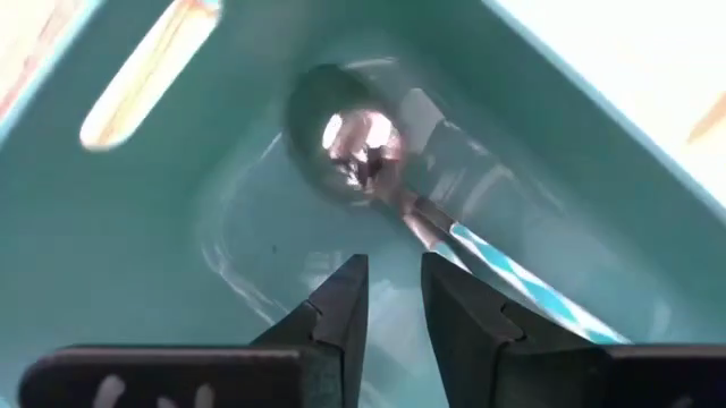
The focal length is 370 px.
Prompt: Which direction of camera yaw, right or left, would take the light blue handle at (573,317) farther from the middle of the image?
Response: left

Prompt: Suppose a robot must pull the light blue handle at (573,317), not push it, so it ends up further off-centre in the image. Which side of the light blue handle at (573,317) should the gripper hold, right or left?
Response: right

